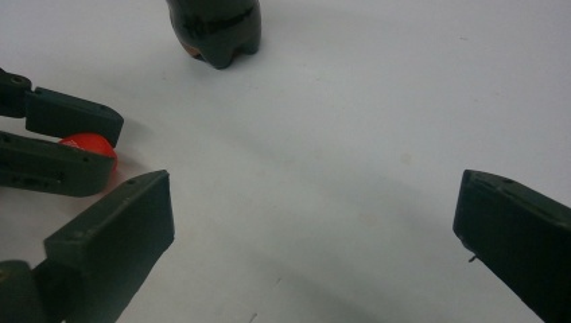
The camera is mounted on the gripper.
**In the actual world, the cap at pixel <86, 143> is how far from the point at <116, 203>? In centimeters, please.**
11.0 cm

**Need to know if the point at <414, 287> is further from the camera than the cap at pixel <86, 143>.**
no

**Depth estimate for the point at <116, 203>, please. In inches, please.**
2.7 in

